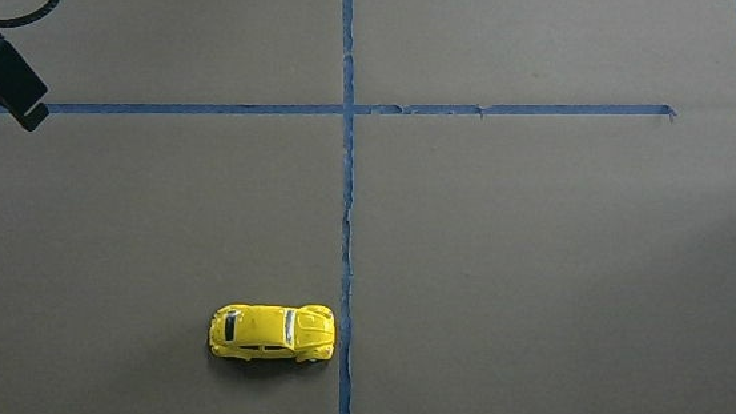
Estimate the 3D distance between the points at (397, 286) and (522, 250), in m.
0.12
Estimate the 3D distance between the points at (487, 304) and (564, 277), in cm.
7.6
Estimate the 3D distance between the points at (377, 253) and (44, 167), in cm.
32.3
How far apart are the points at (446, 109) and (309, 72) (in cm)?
13.9
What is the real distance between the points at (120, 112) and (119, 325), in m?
0.21
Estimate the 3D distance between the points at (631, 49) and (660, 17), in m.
0.05
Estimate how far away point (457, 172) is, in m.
0.88
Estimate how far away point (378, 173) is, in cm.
87.3
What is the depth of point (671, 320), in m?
0.83
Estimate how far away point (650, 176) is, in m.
0.88
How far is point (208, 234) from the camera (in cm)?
85.2
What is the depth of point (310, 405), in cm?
79.6
